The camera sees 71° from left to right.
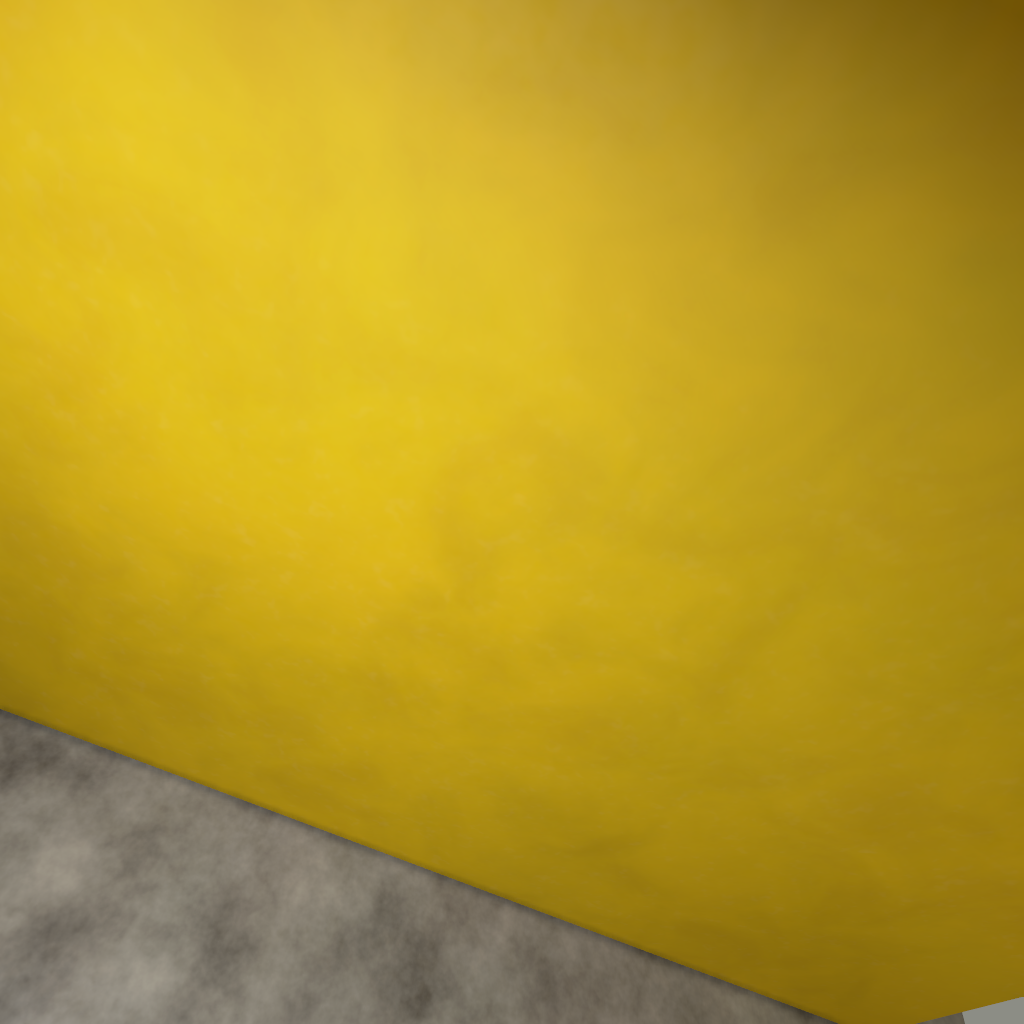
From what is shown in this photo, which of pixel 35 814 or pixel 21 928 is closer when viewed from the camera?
pixel 21 928

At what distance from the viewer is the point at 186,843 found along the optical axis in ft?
7.62

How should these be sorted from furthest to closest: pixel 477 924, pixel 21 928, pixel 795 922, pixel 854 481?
pixel 477 924, pixel 795 922, pixel 21 928, pixel 854 481

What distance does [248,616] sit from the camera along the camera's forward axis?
180.5 centimetres

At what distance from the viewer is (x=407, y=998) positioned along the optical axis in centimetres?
229.8

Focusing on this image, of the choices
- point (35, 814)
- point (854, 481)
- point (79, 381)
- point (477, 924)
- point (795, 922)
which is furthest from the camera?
point (477, 924)

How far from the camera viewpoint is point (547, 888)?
252.0cm

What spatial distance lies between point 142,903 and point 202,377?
1.73 m

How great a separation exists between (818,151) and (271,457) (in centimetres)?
108.3

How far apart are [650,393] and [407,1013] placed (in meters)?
2.14

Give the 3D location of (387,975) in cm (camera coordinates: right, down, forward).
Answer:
(-39.9, 148.7, 231.6)

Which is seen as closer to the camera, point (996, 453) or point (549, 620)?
point (996, 453)

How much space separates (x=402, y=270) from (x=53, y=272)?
638mm

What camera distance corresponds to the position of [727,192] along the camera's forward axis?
1.00 metres

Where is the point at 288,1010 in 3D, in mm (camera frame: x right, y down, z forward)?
(-665, 1483, 2148)

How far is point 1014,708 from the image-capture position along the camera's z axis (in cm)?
155.4

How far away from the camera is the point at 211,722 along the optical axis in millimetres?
2175

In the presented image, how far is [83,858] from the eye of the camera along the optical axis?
2181 millimetres

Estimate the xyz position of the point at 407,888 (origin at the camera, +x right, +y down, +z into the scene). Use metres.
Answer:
(-0.364, 1.312, 2.516)

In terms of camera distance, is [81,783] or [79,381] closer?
[79,381]

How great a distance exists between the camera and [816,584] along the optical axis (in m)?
1.43

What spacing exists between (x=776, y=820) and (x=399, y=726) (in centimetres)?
107.5

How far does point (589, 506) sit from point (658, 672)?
512mm
